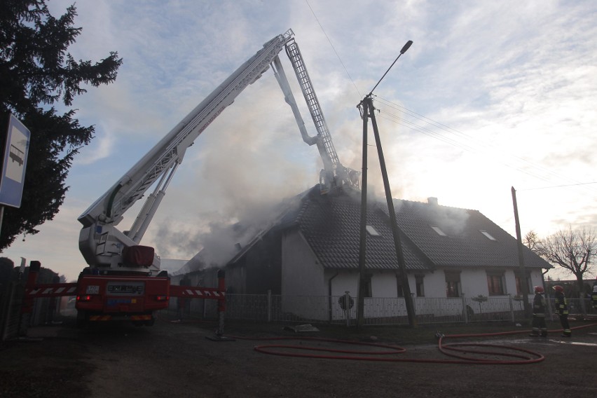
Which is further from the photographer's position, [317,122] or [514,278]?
[514,278]

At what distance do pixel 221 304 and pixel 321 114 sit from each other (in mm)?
11140

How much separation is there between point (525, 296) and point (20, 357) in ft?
65.2

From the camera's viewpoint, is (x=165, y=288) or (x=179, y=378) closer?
(x=179, y=378)

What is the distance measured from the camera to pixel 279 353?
7996 millimetres

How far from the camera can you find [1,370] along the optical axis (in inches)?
209

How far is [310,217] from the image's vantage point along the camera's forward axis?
18.4m

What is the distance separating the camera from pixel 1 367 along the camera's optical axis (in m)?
5.50

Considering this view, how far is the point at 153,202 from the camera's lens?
11.8m

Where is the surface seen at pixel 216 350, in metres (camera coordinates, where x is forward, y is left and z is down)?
(8.64, 1.89, 3.47)

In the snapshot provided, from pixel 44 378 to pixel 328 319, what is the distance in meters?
11.0

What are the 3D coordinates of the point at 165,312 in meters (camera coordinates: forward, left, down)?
(25.08, 8.85, 7.59)

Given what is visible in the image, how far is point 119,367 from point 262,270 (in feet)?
43.5

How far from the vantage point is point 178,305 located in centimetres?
2106

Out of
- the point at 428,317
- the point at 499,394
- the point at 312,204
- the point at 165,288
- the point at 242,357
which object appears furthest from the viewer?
the point at 312,204

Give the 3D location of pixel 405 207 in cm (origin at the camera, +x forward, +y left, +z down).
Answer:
(2442, -694, 57)

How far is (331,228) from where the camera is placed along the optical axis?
1830 centimetres

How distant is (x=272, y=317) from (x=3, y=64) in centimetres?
1213

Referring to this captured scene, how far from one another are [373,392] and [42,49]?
1146 centimetres

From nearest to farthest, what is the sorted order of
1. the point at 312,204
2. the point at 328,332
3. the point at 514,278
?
the point at 328,332 < the point at 312,204 < the point at 514,278

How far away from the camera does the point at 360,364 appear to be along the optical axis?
746 cm

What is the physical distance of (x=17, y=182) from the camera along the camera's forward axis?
12.1 ft

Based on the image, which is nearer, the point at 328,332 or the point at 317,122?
the point at 328,332
